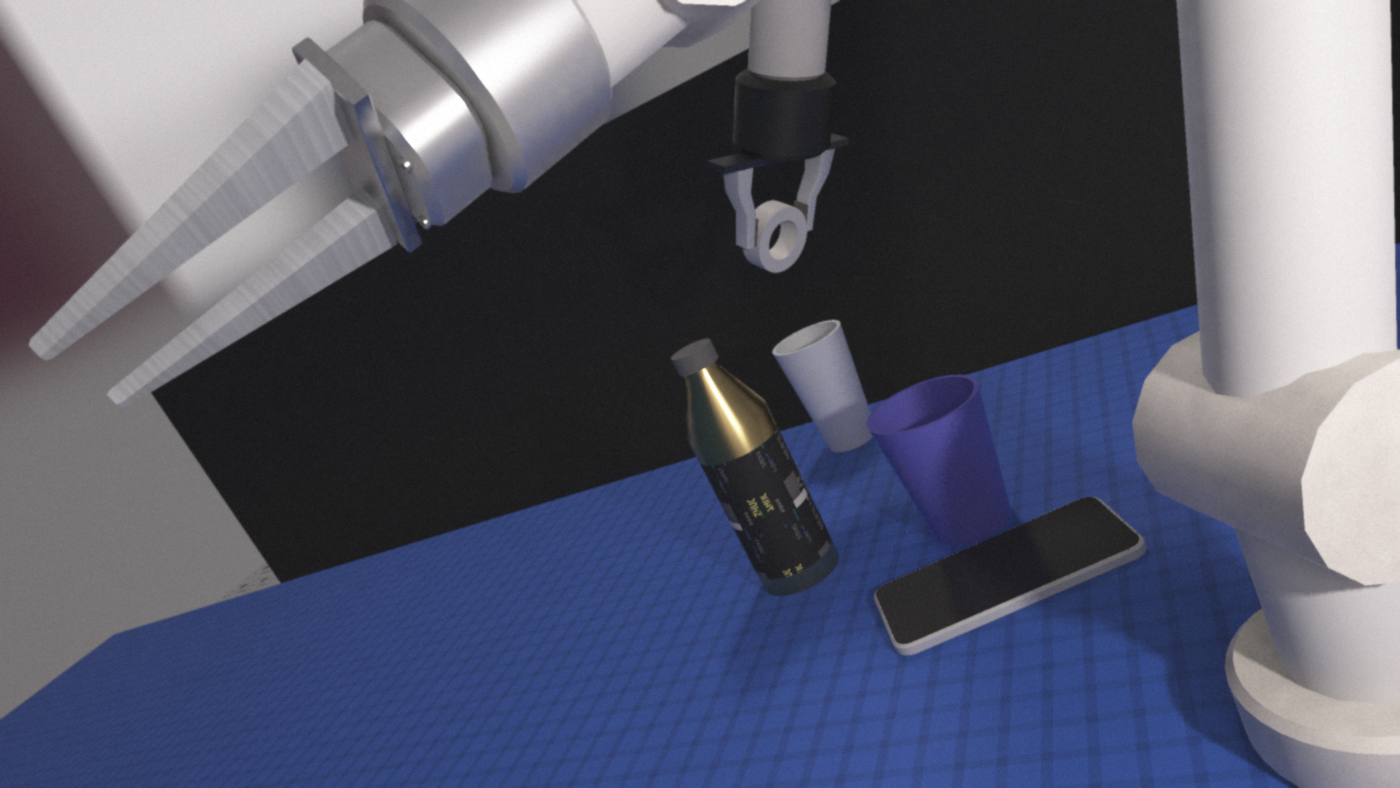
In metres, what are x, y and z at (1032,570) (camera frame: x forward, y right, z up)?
(0.551, 0.195, -0.104)

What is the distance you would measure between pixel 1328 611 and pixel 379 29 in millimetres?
369

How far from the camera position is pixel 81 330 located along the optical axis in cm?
23.8

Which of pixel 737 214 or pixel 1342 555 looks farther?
pixel 737 214

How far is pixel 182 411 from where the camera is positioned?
1729 mm

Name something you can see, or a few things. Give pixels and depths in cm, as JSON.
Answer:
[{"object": "cup", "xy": [827, 383], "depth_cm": 82.8}, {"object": "phone", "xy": [1006, 574], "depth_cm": 55.9}]

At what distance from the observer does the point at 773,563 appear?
662 mm

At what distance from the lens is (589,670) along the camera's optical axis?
0.70 meters

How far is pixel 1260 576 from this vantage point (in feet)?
1.15

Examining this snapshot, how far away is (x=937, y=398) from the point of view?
2.142 feet

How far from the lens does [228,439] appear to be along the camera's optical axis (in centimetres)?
172.0

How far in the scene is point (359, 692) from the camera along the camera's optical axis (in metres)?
0.86

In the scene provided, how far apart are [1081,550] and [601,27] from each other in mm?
415

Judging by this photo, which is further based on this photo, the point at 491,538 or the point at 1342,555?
the point at 491,538

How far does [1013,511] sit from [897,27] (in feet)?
2.16

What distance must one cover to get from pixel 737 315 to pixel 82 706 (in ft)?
3.33

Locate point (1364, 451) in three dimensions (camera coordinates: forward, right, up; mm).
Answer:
(293, 208, -18)

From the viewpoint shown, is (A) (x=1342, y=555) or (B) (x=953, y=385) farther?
(B) (x=953, y=385)
